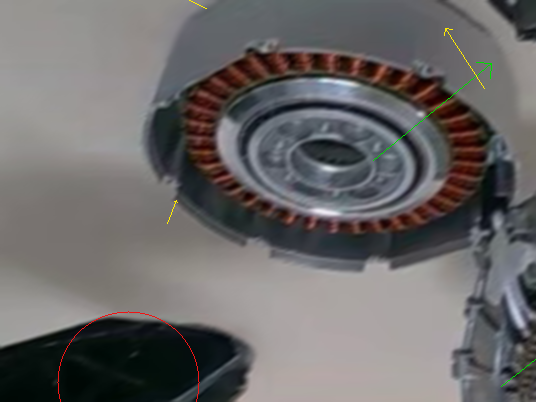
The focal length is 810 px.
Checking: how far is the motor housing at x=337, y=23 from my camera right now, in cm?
16.4
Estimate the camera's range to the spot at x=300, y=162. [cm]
19.6
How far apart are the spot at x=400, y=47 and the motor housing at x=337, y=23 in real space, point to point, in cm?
1.4
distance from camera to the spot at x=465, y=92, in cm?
16.3
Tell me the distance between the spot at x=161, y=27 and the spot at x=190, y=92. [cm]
2.8
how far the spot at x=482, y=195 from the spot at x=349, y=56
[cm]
5.6
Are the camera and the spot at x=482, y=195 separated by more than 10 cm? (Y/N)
Y
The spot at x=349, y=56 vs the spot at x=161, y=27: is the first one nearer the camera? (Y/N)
Y
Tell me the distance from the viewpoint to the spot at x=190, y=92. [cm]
18.4
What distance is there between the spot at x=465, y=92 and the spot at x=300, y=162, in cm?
4.9
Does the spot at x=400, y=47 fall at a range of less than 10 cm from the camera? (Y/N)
N
